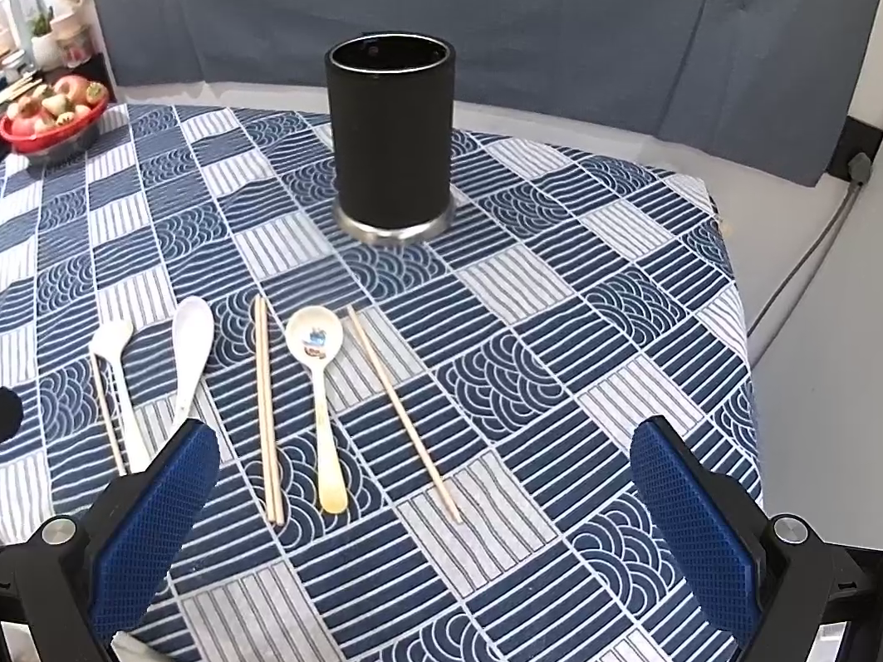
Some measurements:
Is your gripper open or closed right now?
Open
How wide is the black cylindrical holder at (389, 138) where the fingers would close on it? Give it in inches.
about 4.0in
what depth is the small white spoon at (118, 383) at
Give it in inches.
about 13.4in
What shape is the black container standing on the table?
A cylinder
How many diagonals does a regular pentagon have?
A regular pentagon has five diagonals.
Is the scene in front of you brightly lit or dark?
Brightly lit
